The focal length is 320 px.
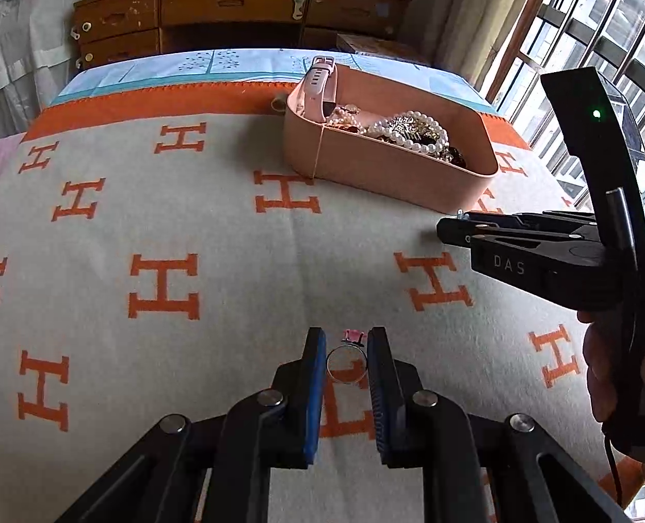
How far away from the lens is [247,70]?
13.47 inches

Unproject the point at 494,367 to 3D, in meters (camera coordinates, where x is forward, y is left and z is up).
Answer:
(0.173, -0.109, -0.069)

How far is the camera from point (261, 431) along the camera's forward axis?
2.64 inches

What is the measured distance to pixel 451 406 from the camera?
7.1 cm

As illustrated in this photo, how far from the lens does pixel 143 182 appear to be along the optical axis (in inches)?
8.45

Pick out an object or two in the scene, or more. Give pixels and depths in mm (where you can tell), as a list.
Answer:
- ring (345, 366)
- pink tray (384, 172): 224 mm

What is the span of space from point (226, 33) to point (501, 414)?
4.002ft

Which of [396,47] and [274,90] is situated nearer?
[274,90]

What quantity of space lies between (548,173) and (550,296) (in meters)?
0.32

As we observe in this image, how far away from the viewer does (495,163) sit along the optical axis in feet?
0.73

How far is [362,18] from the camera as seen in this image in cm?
83.2

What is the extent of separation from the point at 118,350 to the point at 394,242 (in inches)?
7.49

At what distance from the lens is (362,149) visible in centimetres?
21.1

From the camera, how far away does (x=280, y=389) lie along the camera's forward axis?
3.35 inches

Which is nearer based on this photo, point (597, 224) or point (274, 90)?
point (597, 224)

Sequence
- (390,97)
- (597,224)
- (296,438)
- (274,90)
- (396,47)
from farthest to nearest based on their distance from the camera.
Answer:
1. (396,47)
2. (274,90)
3. (390,97)
4. (597,224)
5. (296,438)

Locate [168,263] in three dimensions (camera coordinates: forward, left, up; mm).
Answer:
(181, 96, -1)

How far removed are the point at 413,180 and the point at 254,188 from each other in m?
0.12
